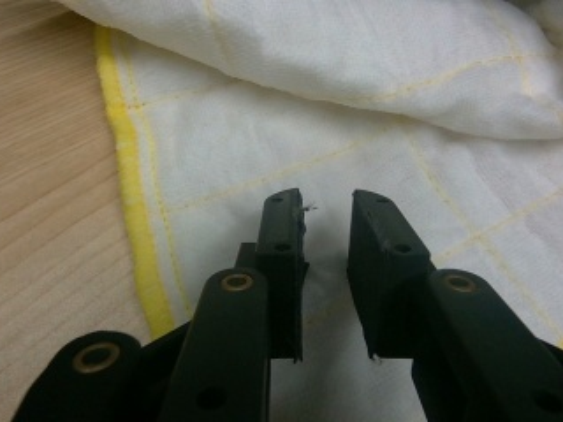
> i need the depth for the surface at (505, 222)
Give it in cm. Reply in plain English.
The surface at (505, 222) sits about 12.1 cm away.
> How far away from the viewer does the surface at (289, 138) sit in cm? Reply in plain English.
About 13.3 cm.
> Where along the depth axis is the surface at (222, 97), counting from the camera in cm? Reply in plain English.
Close to 14.1 cm.
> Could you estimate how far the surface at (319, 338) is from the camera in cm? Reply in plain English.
10.2 cm.
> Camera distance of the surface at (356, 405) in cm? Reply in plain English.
9.5 cm or so.
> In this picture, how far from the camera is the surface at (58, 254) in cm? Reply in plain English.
Looks like 11.1 cm.
